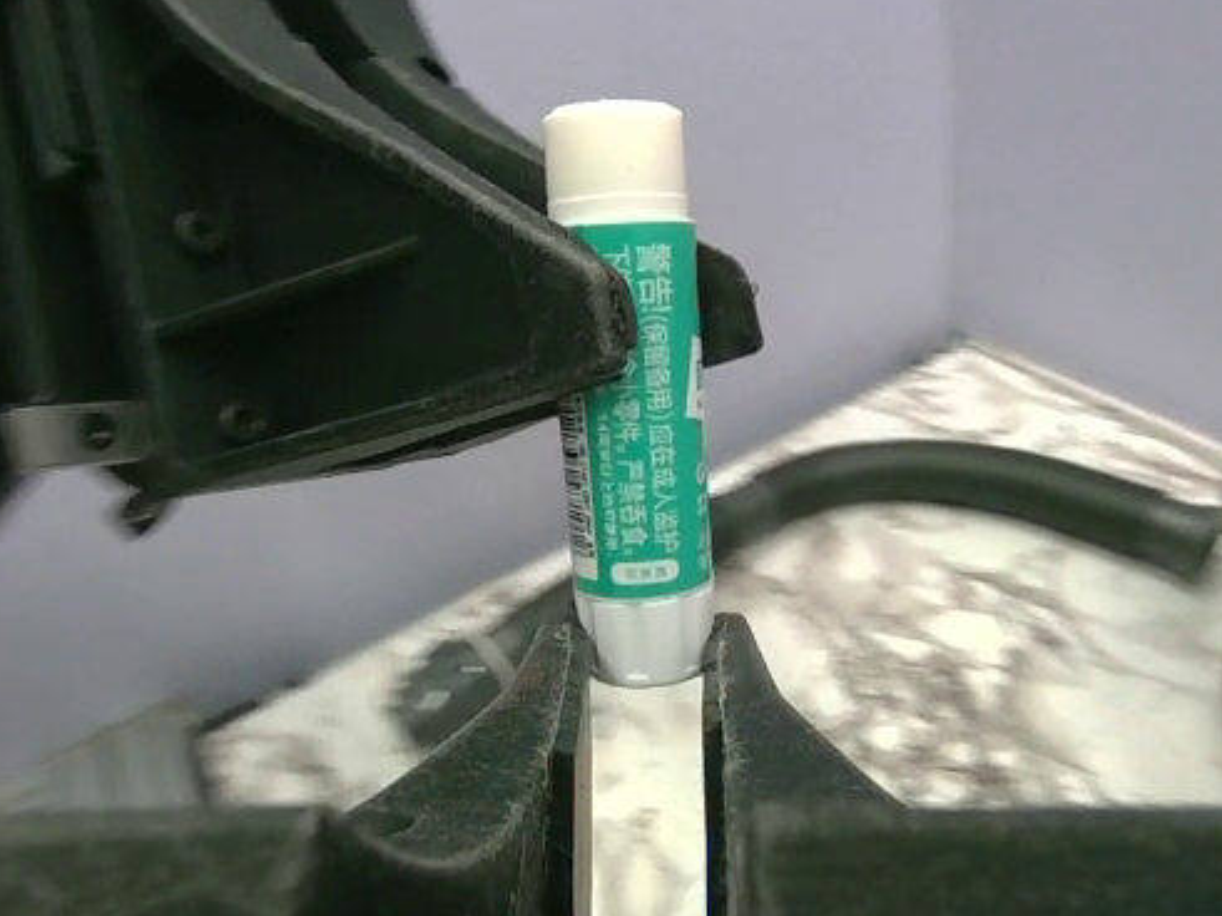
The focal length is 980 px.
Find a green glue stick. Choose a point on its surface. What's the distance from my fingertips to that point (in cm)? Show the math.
Where the fingertips would meet: pixel (666, 638), depth ~ 14.9 cm
Green glue stick: pixel (615, 153), depth ~ 12.0 cm
Forward = object depth - fingertip depth = 12.0 - 14.9 = -2.9 cm
Right of the fingertips ~ -0.5 cm
Down from the fingertips ~ -6.3 cm
Total distance = sqrt(forward**2 + right**2 + down**2) = sqrt((-2.9)**2 + (-0.5)**2 + (-6.3)**2) = 7.0 cm
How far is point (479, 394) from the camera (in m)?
0.122
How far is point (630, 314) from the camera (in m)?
0.117
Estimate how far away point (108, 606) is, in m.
0.646
